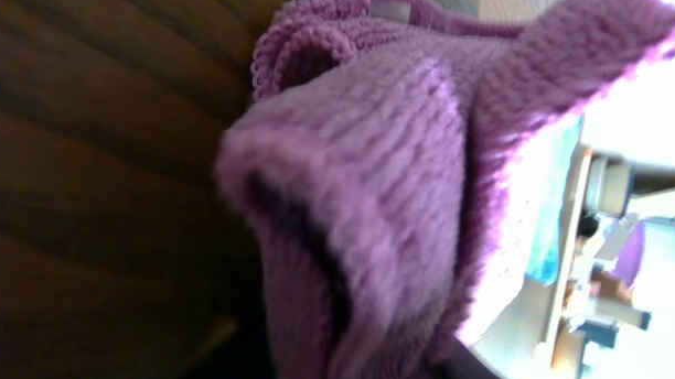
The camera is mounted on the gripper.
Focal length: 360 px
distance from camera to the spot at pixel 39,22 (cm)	5.0
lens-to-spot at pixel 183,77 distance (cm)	6.8
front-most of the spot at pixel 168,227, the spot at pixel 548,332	spot at pixel 168,227
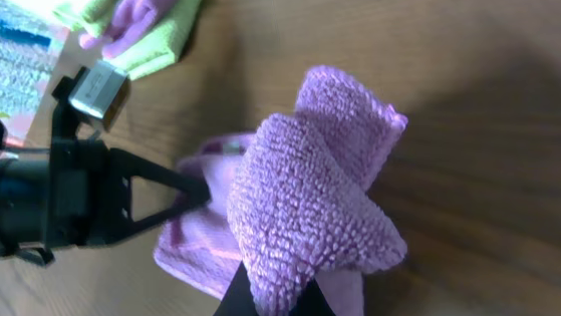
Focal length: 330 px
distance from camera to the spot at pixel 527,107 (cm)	14.9
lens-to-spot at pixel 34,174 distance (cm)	19.3
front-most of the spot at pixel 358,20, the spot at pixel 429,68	spot at pixel 429,68
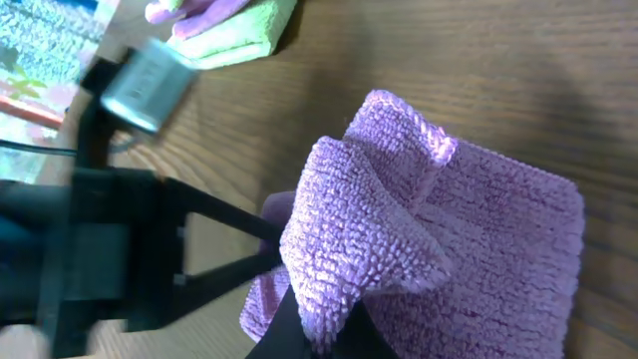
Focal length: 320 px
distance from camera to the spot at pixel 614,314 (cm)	12.0
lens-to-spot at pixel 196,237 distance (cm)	27.8
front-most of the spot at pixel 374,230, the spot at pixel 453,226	spot at pixel 374,230
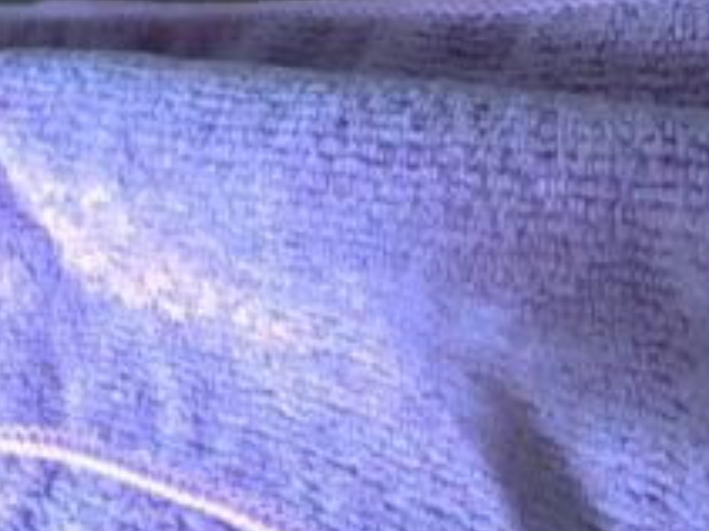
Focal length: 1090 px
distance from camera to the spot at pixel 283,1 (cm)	17.6
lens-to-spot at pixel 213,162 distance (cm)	13.7
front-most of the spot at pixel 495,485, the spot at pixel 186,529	spot at pixel 495,485
